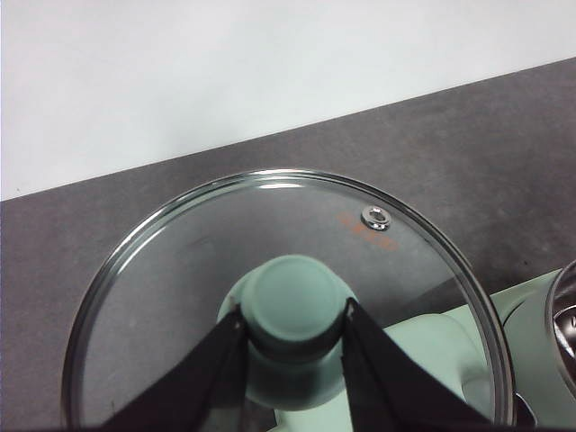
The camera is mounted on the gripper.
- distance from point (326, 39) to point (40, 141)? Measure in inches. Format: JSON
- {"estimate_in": 13.3}
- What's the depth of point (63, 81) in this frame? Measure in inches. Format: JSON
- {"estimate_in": 15.8}
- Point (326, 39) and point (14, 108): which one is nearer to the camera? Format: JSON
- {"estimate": "point (14, 108)"}
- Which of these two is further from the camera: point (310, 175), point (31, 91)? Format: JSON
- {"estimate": "point (31, 91)"}
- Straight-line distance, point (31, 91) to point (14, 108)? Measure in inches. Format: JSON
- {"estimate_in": 1.1}
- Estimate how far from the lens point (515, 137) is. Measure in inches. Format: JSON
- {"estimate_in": 22.5}
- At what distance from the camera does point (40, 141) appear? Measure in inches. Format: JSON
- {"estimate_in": 17.6}
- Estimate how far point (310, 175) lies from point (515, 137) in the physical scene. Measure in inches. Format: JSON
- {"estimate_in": 19.5}
